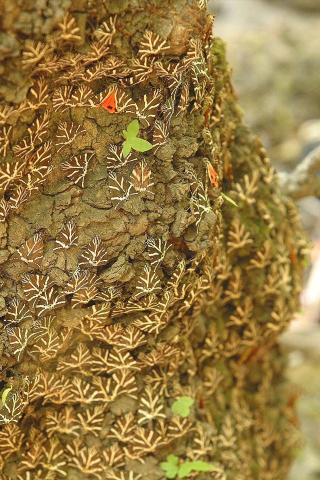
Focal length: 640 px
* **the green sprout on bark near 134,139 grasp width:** 0.026m
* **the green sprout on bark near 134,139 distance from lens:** 0.572m
